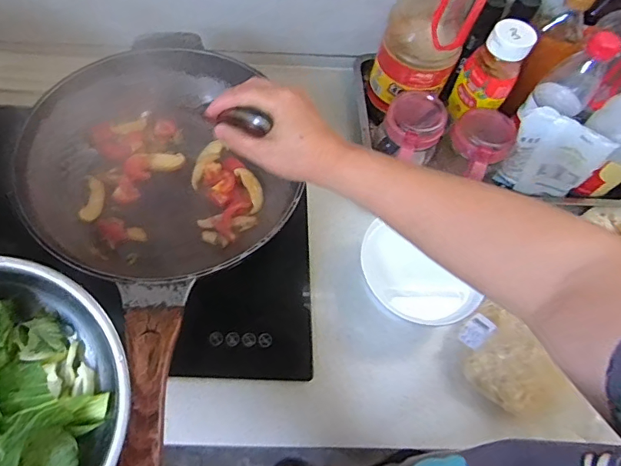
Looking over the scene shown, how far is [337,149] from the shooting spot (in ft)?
1.219

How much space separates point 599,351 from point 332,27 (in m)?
0.603

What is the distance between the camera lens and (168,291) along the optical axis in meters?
0.416

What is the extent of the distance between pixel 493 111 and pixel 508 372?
0.345 m

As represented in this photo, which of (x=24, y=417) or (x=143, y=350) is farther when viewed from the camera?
(x=143, y=350)

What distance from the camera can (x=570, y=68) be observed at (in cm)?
63.9

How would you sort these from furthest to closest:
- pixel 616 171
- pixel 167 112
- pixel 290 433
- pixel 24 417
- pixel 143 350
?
pixel 616 171, pixel 167 112, pixel 290 433, pixel 143 350, pixel 24 417

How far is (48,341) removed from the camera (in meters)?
0.334

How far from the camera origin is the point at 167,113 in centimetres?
59.5

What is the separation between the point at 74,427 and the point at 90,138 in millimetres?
367

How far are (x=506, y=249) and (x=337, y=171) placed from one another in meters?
0.135

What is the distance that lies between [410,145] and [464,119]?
0.350 feet

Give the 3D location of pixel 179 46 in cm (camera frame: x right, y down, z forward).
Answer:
(-17.6, -24.9, 56.9)

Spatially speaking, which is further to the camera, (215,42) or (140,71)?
(215,42)

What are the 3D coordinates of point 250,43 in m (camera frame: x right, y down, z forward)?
(-0.101, -0.312, 0.713)

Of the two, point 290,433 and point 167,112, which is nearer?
point 290,433

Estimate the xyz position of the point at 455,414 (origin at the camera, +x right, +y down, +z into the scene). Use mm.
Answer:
(162, 206, 566)

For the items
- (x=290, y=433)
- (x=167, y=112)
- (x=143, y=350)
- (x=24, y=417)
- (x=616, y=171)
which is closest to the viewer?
(x=24, y=417)

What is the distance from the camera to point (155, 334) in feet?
1.263

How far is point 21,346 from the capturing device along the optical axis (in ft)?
1.065

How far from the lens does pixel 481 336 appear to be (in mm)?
570

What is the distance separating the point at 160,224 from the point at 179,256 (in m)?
0.048

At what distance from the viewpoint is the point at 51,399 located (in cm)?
32.4
